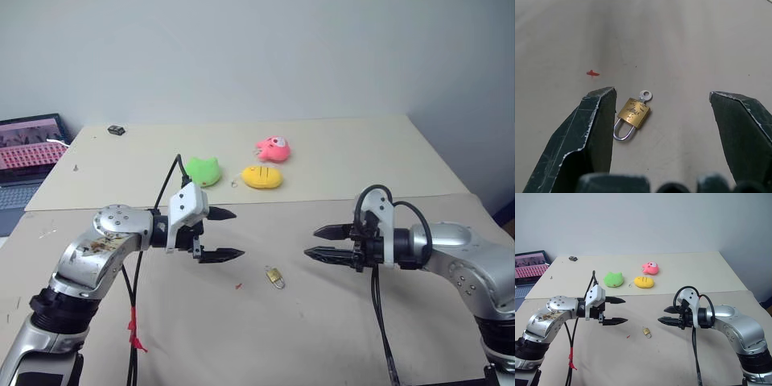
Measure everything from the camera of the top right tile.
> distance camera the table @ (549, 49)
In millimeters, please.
279 millimeters from the camera.
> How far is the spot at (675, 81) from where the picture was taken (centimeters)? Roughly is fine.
Looks like 22 centimeters.
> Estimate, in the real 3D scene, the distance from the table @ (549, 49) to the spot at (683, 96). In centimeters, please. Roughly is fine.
Roughly 17 centimeters in a straight line.
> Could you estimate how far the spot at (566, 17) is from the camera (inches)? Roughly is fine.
Close to 12 inches.
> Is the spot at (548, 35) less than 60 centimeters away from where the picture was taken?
yes
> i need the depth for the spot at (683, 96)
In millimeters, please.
214 millimeters.
